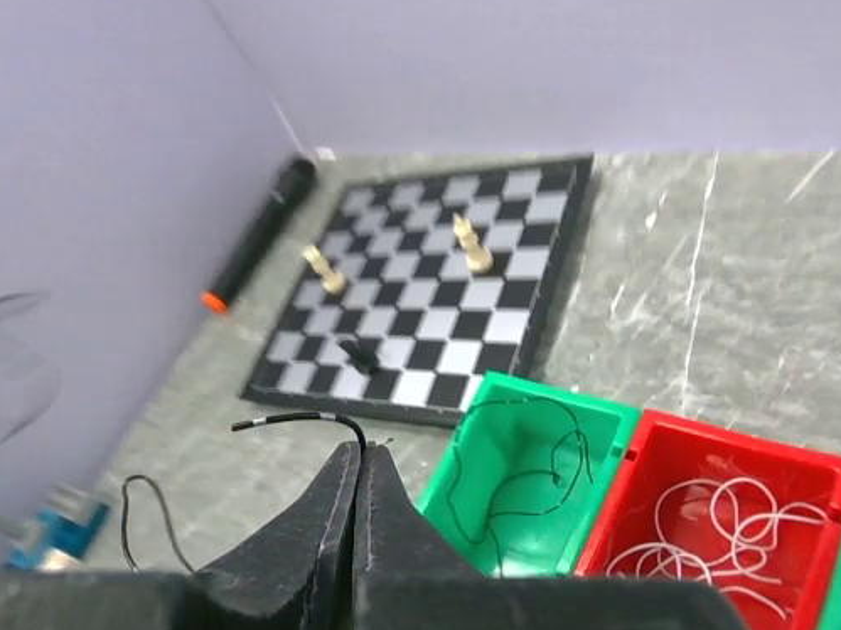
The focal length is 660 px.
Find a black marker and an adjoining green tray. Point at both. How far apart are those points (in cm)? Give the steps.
Black marker: pixel (294, 186), depth ≈ 87.4 cm
Adjoining green tray: pixel (514, 435), depth ≈ 53.0 cm
Difference in the image plane ≈ 37.4 cm
Depth difference = 87.4 - 53.0 = 34.4 cm
Straight-line distance = √(difference in the image plane² + depth difference²) = √(37.4² + 34.4²) = 50.8 cm
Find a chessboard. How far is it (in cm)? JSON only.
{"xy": [439, 322], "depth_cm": 63.2}
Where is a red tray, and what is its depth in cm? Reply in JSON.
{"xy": [671, 448], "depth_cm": 42.4}
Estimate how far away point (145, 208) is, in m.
0.809
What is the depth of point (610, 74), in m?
0.611
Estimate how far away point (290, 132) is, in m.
0.956
